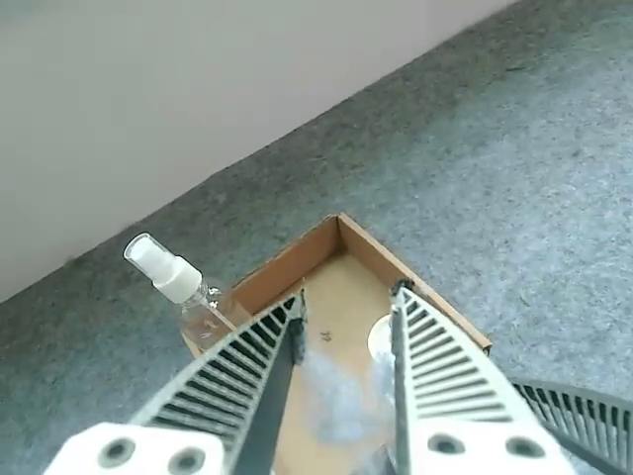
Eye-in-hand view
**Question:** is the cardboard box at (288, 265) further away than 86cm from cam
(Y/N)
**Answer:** N.

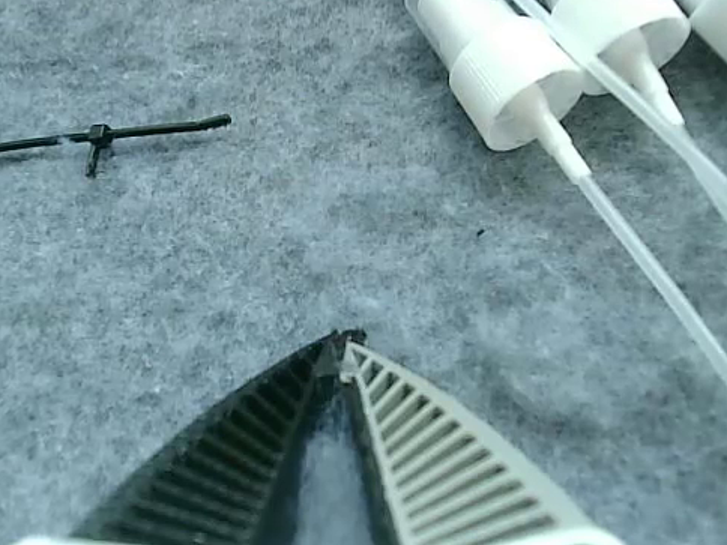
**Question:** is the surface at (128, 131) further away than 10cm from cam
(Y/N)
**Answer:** Y.

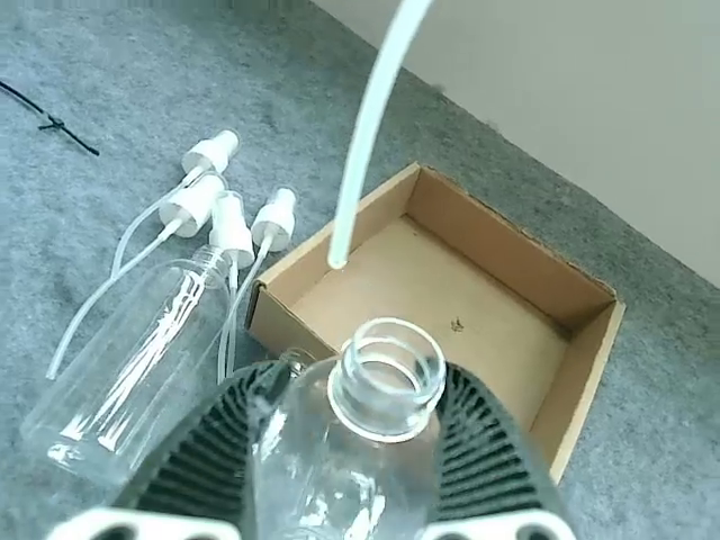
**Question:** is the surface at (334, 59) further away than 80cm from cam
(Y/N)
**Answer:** N.

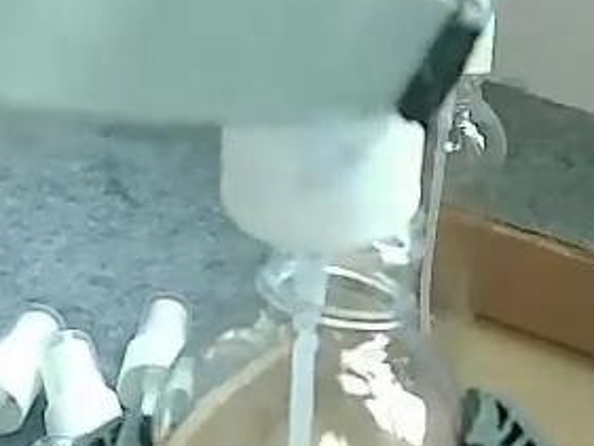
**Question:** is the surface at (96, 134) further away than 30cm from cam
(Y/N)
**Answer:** Y.

